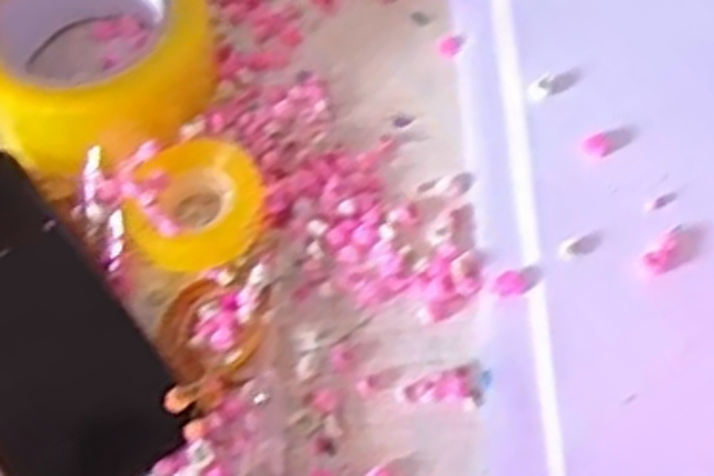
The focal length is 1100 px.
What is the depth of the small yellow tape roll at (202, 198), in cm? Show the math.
Opposite edges: (122, 205), (264, 205)
Actual size: about 6.2 cm
Apparent size = 264 - 122 = 142 px
Distance = focal length * actual size / apparent size = 1100 * 6.2 / 142 = 48.0 cm
